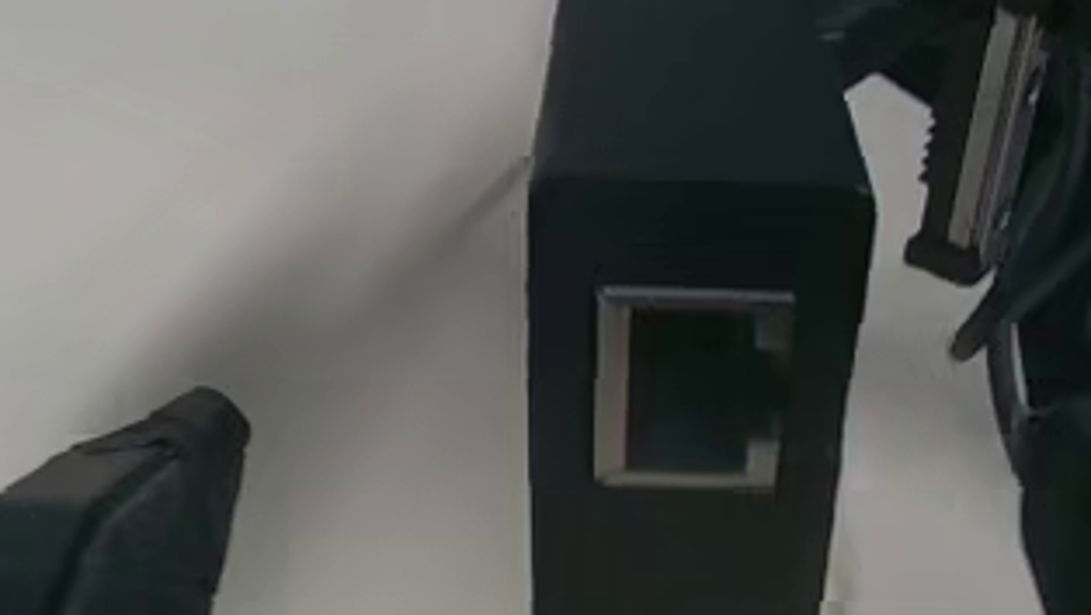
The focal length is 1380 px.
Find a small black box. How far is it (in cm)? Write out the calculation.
Position in the image: (700, 203)
Endpoints: (529, 381), (845, 393)
Apparent size = sqrt((845 - 529)^2 + (393 - 381)^2) = 316 px
Physical size ≈ 1.9 cm
Distance = focal length * physical size / apparent size = 1380 * 1.9 / 316 = 8.3 cm
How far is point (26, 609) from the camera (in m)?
0.067
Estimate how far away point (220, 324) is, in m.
0.274
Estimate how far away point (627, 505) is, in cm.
8.4
